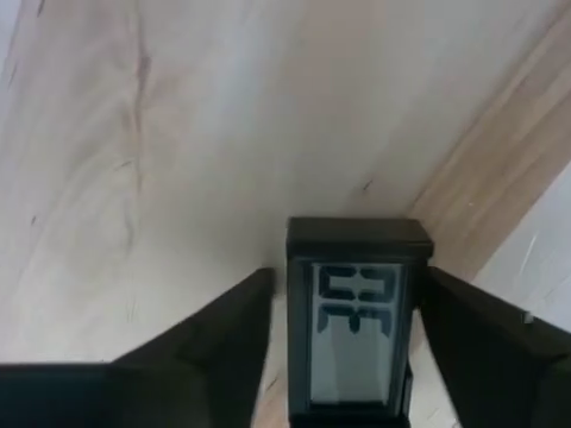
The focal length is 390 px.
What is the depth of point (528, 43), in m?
0.090
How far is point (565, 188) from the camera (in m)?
0.101
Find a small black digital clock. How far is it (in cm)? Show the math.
Location: (356, 257)
Endpoints: (288, 321), (409, 321)
Span in pixels = 409 - 288 = 121 px
Physical span ≈ 2.9 cm
Distance from the camera = focal length × physical span / span in pixels = 390 × 2.9 / 121 = 9.3 cm
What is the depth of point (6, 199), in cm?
9.9
